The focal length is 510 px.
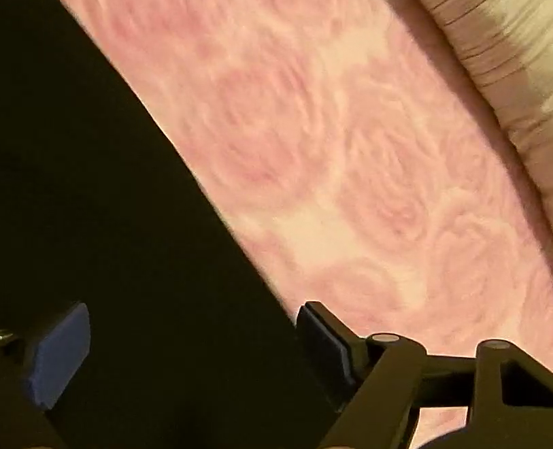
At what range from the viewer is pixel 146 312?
27.7 cm

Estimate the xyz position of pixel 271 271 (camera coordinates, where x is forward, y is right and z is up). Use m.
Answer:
(0.330, -0.003, -0.030)

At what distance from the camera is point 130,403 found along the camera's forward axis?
0.260m

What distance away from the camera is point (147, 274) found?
0.926 ft

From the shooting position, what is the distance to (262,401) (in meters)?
0.305

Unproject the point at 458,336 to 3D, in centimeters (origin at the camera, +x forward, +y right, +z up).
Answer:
(42.1, 16.3, -9.9)

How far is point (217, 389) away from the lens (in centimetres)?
29.0

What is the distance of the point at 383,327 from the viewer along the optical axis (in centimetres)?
37.7

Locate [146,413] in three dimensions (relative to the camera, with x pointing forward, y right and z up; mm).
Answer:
(264, -71, -108)

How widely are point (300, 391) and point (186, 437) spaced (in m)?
0.085

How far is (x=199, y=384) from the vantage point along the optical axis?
28.5 cm

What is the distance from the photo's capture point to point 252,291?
319 millimetres

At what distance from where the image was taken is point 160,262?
288 mm
